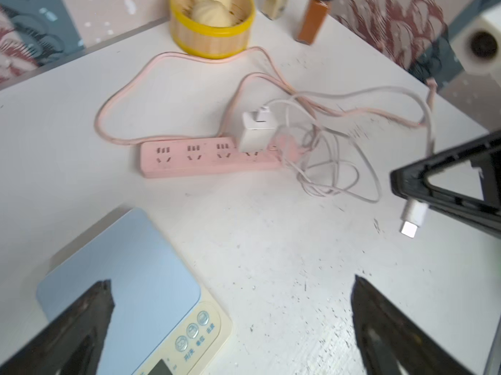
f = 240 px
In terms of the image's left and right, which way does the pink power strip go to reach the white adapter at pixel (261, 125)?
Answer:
Right.
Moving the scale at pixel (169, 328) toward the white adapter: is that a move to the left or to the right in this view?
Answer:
Right.
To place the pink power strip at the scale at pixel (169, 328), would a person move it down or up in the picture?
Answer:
Down.
